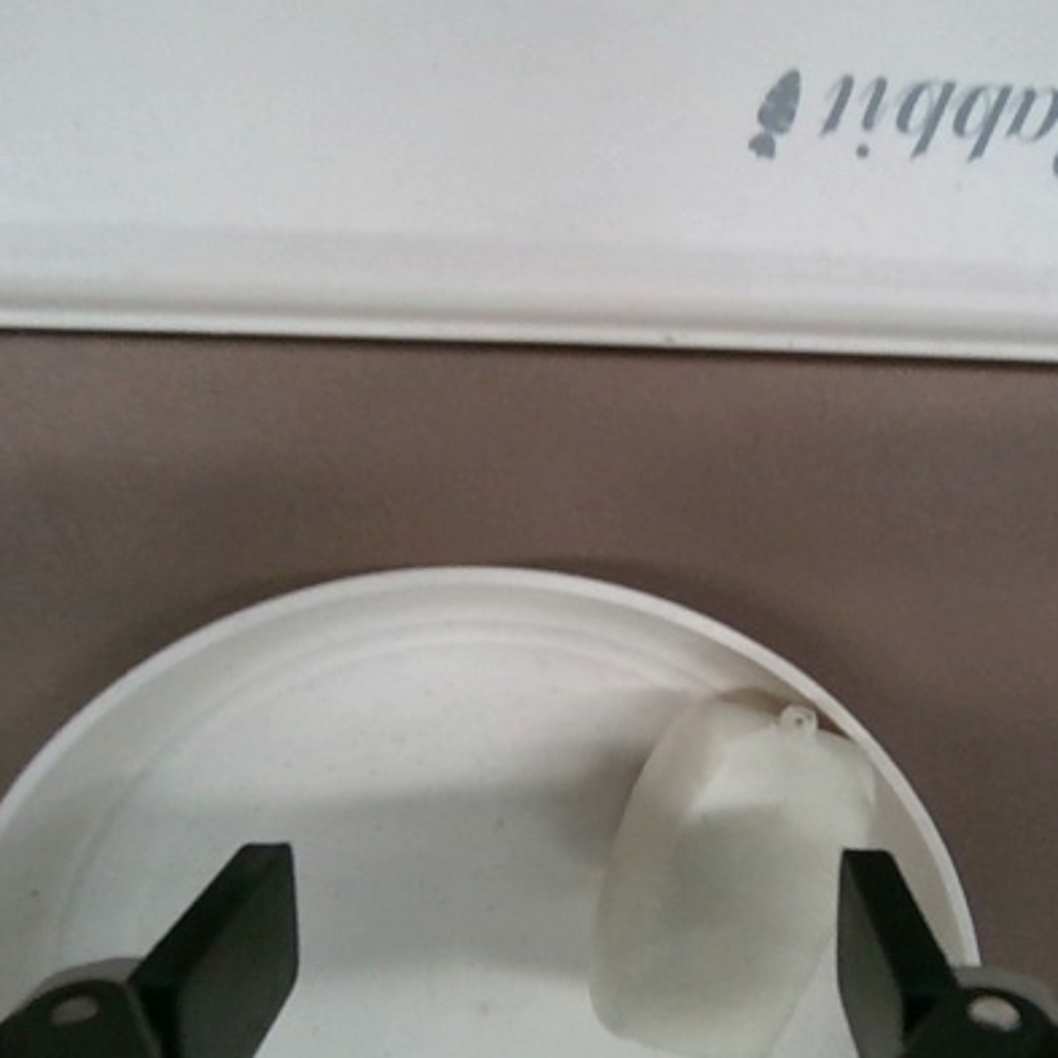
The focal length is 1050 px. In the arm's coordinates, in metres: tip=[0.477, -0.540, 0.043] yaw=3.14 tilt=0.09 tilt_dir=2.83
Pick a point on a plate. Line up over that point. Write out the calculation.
Plate: pixel (410, 760)
Where the gripper would land: (559, 810)
Error right in the image: about -0.029 m
Error up in the image: about 0.011 m
Image right, in the arm's axes = (cos(yaw), sin(yaw)) = (cos(3.14), sin(3.14)) = (-1.000, 0.002)
Image up, in the arm's axes = (-sin(yaw), cos(yaw)) = (-0.002, -1.000)
Move = error right * image right + error up * image up = -0.029 * (-1.000, 0.002) + 0.011 * (-0.002, -1.000) = (0.029, -0.011) m
Goal = tip + move = (0.477, -0.540) + (0.029, -0.011) = (0.506, -0.551) m
Distance to move = sqrt(0.029^2 + (-0.011)^2) = 0.031 m
Already lined up (within 0.02 m)? 0.031 >= 0.02, so no
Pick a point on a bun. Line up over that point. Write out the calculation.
Bun: pixel (722, 881)
Where the gripper would land: (559, 810)
Error right in the image: about 0.026 m
Error up in the image: about 0.002 m
Image right, in the arm's axes = (cos(yaw), sin(yaw)) = (cos(3.14), sin(3.14)) = (-1.000, 0.002)
Image up, in the arm's axes = (-sin(yaw), cos(yaw)) = (-0.002, -1.000)
Move = error right * image right + error up * image up = 0.026 * (-1.000, 0.002) + 0.002 * (-0.002, -1.000) = (-0.026, -0.002) m
Goal = tip + move = (0.477, -0.540) + (-0.026, -0.002) = (0.451, -0.542) m
Distance to move = sqrt((-0.026)^2 + (-0.002)^2) = 0.026 m
Already lined up (within 0.02 m)? 0.026 >= 0.02, so no
